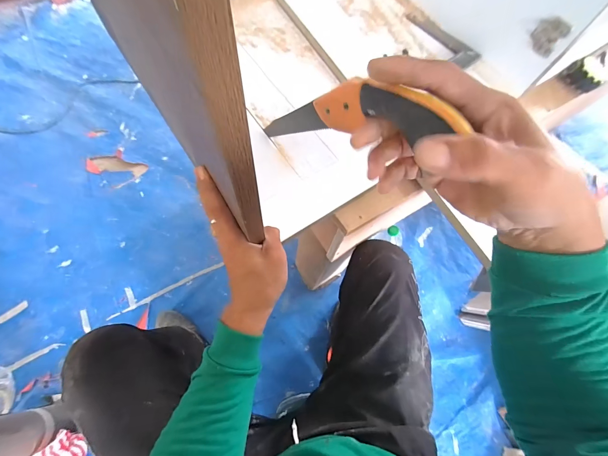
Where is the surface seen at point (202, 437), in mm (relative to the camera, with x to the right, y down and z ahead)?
(-108, 223, 302)

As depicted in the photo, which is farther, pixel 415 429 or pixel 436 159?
pixel 415 429

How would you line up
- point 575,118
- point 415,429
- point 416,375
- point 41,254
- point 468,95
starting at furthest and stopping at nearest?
point 575,118 → point 41,254 → point 416,375 → point 415,429 → point 468,95

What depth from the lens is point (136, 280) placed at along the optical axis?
39.38 inches

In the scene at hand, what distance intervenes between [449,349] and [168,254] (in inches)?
41.23

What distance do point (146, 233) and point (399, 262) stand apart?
941 millimetres

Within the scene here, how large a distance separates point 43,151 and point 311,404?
1.44 metres

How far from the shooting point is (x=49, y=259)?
1.01 metres

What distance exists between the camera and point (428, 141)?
16.8cm

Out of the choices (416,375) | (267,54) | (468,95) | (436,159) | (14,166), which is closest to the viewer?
(436,159)

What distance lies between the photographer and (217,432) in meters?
0.31

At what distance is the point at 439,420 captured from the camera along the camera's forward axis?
0.89 metres

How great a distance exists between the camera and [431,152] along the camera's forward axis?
0.17 meters

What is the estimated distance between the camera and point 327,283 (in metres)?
1.02

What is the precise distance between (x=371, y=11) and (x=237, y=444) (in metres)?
0.82

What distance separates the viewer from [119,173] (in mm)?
1169

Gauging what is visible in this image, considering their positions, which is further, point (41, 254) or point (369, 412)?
point (41, 254)

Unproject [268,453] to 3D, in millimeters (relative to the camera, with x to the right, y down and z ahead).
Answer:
(-59, 373, 468)

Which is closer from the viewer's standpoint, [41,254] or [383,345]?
[383,345]

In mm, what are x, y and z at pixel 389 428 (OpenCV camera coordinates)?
(137, 322, 455)

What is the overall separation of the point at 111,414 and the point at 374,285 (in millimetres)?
463

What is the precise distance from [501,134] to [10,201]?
1550 mm

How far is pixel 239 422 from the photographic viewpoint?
1.095 feet
